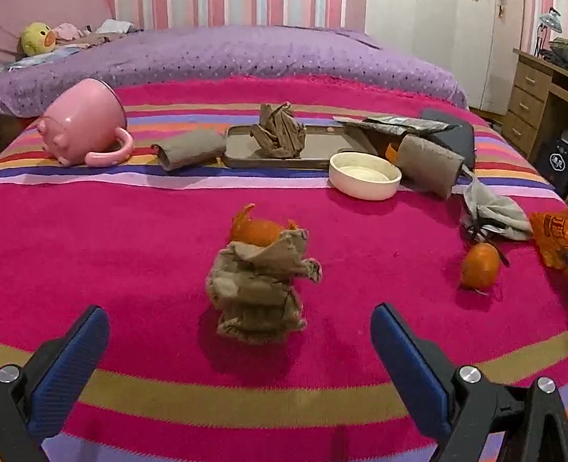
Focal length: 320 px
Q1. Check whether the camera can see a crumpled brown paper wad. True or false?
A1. true

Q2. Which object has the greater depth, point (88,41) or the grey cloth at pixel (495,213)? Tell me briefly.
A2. Comparing the grey cloth at pixel (495,213) and point (88,41), the more distant object is point (88,41).

